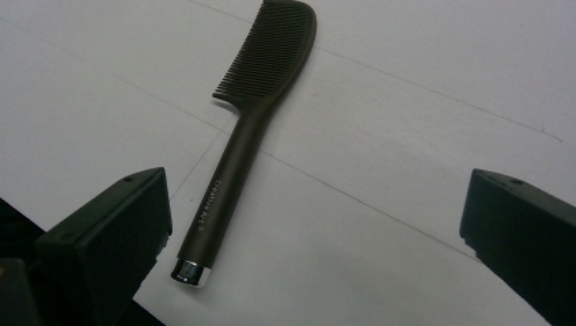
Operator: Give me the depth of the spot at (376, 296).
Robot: 152 millimetres
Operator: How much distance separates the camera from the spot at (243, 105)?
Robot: 193 millimetres
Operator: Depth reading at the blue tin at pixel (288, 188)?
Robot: I can't see the blue tin here.
